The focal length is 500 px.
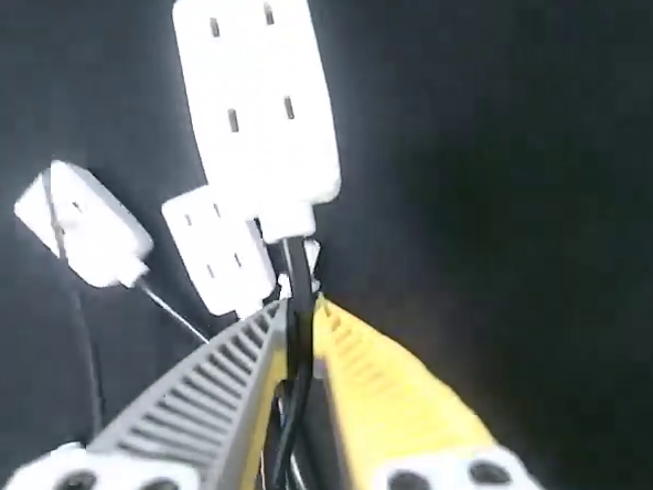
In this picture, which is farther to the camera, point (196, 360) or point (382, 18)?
point (382, 18)

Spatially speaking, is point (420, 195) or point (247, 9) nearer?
point (247, 9)

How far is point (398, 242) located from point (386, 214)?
0.041ft

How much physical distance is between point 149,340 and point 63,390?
4.5 centimetres

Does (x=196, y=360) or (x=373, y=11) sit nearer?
(x=196, y=360)

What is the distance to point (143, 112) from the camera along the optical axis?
0.22 meters

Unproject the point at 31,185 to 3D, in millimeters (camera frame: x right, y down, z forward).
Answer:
(-132, -27, 224)

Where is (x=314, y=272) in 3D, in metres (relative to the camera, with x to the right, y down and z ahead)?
(-0.005, 0.011, 0.213)

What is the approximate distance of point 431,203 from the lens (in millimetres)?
209

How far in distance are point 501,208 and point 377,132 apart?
5.9cm

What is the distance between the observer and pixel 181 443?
81mm

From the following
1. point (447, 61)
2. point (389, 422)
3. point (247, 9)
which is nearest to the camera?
point (389, 422)

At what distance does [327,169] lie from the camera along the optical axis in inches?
4.66

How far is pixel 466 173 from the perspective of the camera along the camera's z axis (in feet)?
0.68

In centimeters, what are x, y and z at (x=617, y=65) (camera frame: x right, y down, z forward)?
(11.6, -7.2, 20.1)

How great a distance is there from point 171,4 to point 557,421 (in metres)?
0.24

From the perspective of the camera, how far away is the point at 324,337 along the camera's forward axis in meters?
0.12

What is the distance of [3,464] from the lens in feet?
0.74

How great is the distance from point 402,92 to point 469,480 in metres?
0.17

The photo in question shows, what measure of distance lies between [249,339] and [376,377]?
0.03 metres

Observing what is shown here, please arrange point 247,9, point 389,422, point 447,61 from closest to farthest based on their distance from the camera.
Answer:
point 389,422 < point 247,9 < point 447,61

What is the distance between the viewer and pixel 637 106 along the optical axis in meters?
0.20

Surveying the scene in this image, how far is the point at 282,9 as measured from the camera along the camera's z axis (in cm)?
11.5
